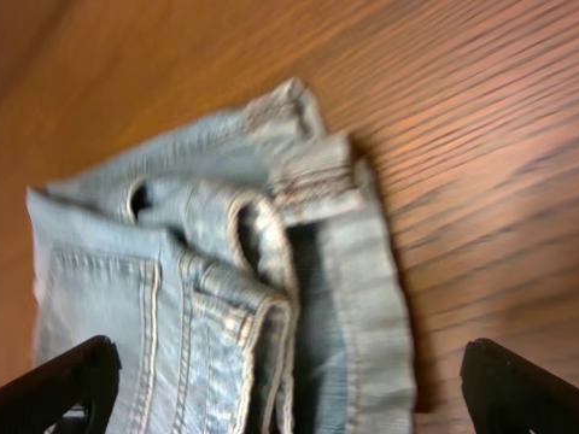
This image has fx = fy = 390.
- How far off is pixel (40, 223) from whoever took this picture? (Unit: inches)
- I'd estimate 10.9 inches.
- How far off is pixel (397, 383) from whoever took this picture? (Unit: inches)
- I'd estimate 7.0 inches.
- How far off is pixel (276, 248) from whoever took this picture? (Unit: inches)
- I'd estimate 6.5 inches.
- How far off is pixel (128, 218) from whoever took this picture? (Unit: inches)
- I'd estimate 8.9 inches.
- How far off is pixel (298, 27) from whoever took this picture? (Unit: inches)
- I'd estimate 8.2 inches.
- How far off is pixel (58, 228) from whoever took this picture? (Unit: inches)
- I'd estimate 10.3 inches.
